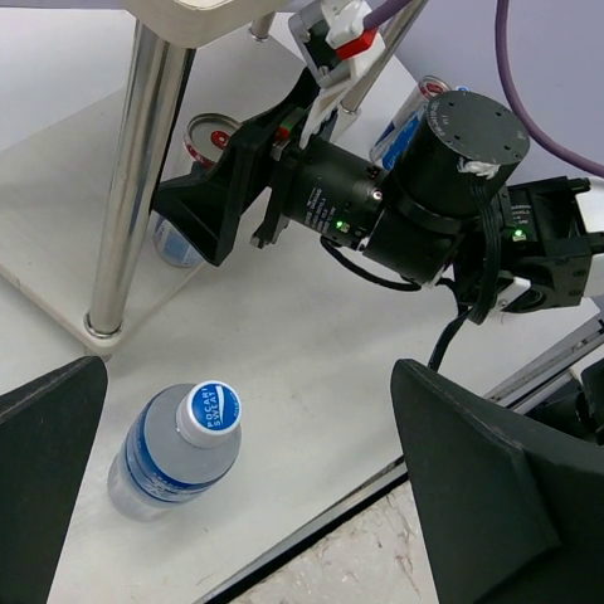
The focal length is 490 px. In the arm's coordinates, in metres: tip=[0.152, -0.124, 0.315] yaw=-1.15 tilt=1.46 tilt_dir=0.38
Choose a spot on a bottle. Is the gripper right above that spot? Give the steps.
Bottle: pixel (180, 446)
Going straight down, the gripper lands at: (158, 480)
Gap right in the image ≈ 0.005 m
Gap up in the image ≈ 0.011 m
Image right, in the arm's axes = (cos(yaw), sin(yaw)) = (cos(-1.15), sin(-1.15)) = (0.408, -0.913)
Image up, in the arm's axes = (-sin(yaw), cos(yaw)) = (0.913, 0.408)
Move = gap right × image right + gap up × image up = 0.005 × (0.408, -0.913) + 0.011 × (0.913, 0.408) = (0.012, 0.000) m
Goal = tip + move = (0.152, -0.124) + (0.012, 0.000) = (0.164, -0.124) m
Distance to move = √(0.012² + 0.000²) = 0.012 m
Lined up (within 0.02 m)? 0.012 < 0.02, so yes
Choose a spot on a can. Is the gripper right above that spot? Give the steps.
Can: pixel (205, 137)
Going straight down, the gripper lands at: (158, 480)
Gap right in the image ≈ -0.004 m
Gap up in the image ≈ 0.223 m
Image right, in the arm's axes = (cos(yaw), sin(yaw)) = (cos(-1.15), sin(-1.15)) = (0.408, -0.913)
Image up, in the arm's axes = (-sin(yaw), cos(yaw)) = (0.913, 0.408)
Move = gap right × image right + gap up × image up = -0.004 × (0.408, -0.913) + 0.223 × (0.913, 0.408) = (0.202, 0.095) m
Goal = tip + move = (0.152, -0.124) + (0.202, 0.095) = (0.354, -0.029) m
Distance to move = √(0.202² + 0.095²) = 0.223 m
Lined up (within 0.02 m)? 0.223 ≥ 0.02, so no
